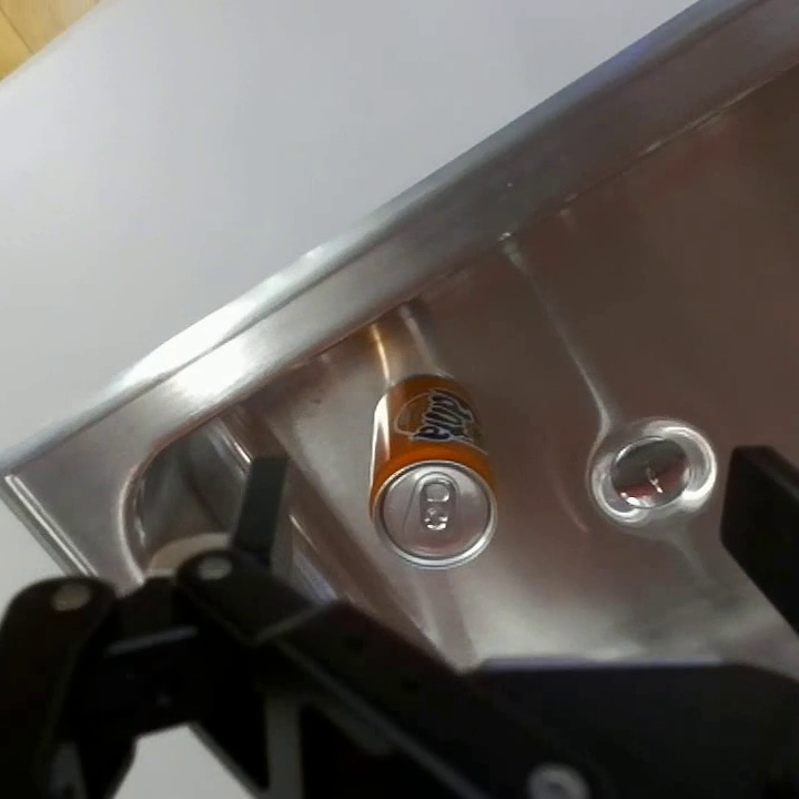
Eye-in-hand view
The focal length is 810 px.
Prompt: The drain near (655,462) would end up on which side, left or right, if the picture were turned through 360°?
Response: Right

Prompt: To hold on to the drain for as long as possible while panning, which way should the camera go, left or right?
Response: Right

